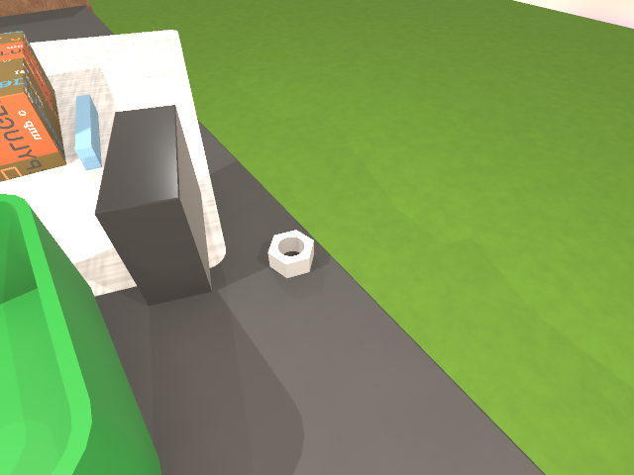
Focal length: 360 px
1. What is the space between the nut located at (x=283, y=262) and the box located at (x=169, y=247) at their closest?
Roughly 5 centimeters
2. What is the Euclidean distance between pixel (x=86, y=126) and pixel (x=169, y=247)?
Roughly 26 centimeters
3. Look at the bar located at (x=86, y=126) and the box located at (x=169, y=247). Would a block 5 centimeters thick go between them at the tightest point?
Yes
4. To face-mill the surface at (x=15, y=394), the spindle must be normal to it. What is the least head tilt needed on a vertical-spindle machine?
Roughly 0°
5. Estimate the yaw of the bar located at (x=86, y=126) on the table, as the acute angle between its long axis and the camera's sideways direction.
Roughly 65°
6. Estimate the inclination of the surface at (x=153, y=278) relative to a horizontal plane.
Roughly 90°
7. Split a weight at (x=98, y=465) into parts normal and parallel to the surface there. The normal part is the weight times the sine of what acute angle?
Roughly 0°
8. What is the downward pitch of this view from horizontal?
Roughly 46°
